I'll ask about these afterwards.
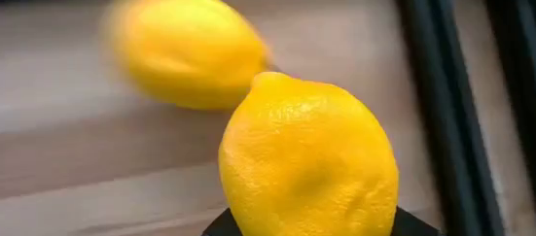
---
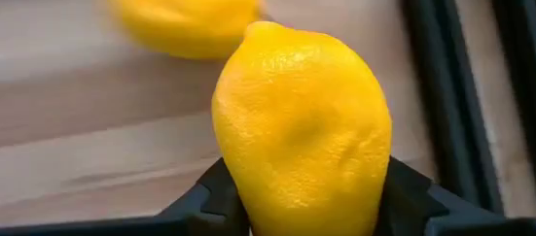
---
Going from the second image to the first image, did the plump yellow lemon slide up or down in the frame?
down

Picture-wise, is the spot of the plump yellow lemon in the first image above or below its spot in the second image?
below

